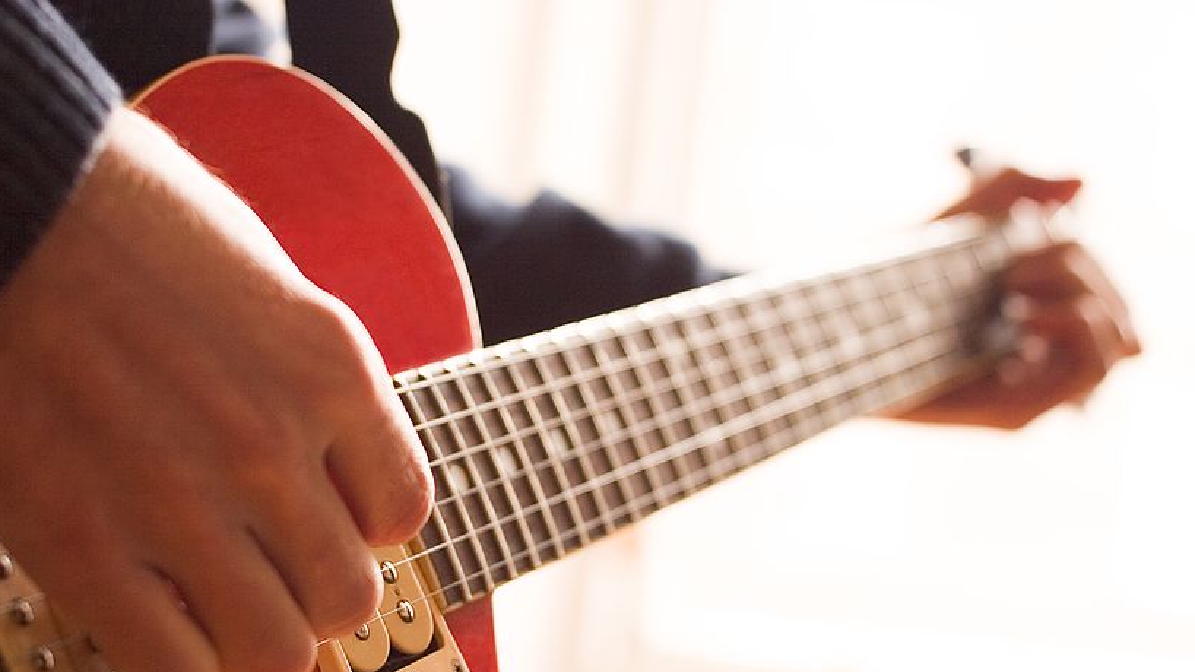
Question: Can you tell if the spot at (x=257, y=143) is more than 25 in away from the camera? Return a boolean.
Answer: false

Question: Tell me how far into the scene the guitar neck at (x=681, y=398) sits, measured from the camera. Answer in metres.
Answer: 0.465 m

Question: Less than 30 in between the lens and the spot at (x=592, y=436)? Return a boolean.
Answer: true

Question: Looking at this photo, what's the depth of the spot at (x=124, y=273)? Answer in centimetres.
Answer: 30.1 cm

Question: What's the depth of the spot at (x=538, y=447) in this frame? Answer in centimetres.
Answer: 41.5 cm

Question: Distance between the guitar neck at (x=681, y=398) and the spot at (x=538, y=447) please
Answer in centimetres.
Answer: 6.4 cm

